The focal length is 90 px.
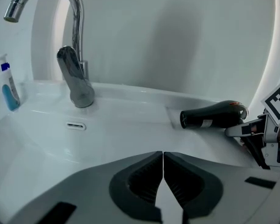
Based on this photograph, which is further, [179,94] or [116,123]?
[179,94]

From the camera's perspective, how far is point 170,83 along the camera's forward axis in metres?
0.41

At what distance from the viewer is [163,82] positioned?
40.8 cm

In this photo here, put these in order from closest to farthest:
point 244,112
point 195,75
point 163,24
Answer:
1. point 244,112
2. point 163,24
3. point 195,75

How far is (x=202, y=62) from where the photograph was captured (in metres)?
0.35

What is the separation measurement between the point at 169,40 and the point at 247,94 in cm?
80.2

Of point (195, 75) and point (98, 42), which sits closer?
point (98, 42)

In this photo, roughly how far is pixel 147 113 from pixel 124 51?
278mm

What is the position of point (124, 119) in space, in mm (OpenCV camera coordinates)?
(-37, 20, 231)

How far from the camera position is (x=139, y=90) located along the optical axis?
26.1 centimetres

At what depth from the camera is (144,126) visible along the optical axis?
0.735ft

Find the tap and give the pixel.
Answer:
(74,77)

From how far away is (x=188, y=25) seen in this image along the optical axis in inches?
10.39

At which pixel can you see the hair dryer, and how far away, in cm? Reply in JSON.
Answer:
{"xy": [222, 113], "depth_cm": 17.0}

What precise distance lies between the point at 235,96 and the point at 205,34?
52.2cm

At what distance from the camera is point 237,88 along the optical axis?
41.8 cm

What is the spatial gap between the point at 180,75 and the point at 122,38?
306 millimetres

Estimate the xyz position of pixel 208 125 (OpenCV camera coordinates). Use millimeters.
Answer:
(170, 37, 189)

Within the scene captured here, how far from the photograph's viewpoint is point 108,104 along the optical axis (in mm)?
258
